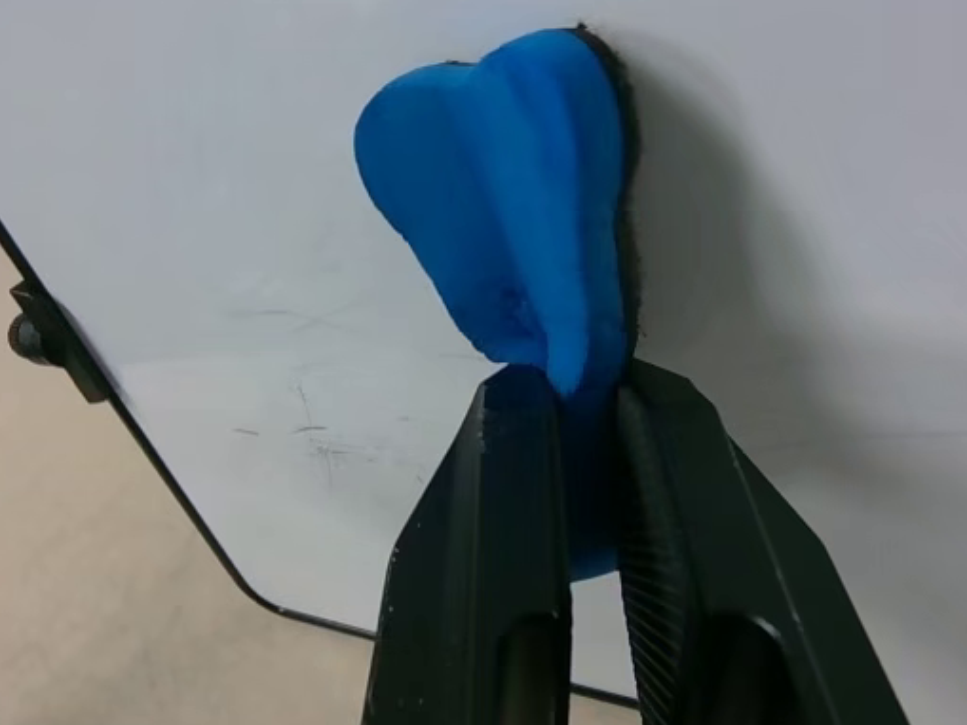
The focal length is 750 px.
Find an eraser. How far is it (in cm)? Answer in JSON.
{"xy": [510, 217], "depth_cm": 8.6}
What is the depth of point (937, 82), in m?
0.073
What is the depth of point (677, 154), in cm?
8.8
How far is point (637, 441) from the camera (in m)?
0.077
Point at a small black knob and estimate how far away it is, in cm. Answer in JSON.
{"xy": [29, 336], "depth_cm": 15.8}
